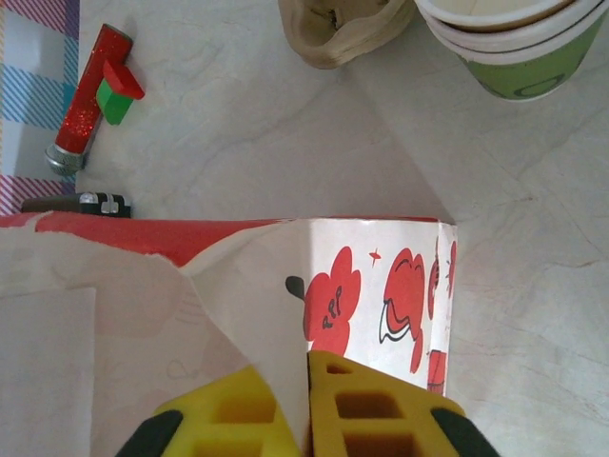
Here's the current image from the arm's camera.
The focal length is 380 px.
what is distance of the red tube at 90,105 to the camera
Tell me briefly.
=> Somewhere near 52.5 cm.
point 546,414 further from lens than point 117,209
True or false?
=> false
Compute the depth of point 81,22 in camera coordinates. Tell me briefly.
=> Roughly 60.0 cm.
